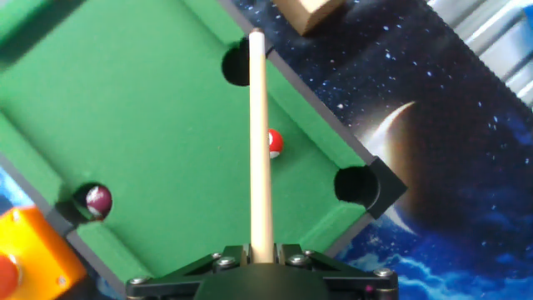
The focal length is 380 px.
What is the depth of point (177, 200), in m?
0.32
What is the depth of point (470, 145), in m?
0.39
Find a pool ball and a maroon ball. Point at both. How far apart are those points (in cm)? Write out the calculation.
Pool ball: pixel (276, 140), depth ≈ 31.8 cm
Maroon ball: pixel (98, 195), depth ≈ 31.9 cm
Offset in the image plane ≈ 15.8 cm
Depth offset = 31.9 - 31.8 = 0.1 cm
Total distance = sqrt(offset in the image plane^2 + depth offset^2) = sqrt(15.8^2 + 0.1^2) = 15.8 cm
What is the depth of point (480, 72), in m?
0.39
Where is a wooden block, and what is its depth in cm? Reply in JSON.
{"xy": [304, 13], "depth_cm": 35.1}
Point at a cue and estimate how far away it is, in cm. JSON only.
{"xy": [261, 232], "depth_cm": 16.3}
